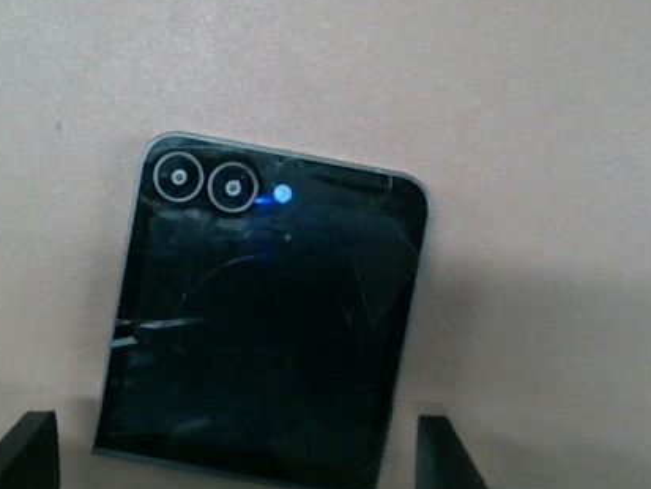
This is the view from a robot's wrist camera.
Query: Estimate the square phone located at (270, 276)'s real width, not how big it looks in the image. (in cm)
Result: 7.3
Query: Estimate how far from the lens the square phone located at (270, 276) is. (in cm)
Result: 15.5
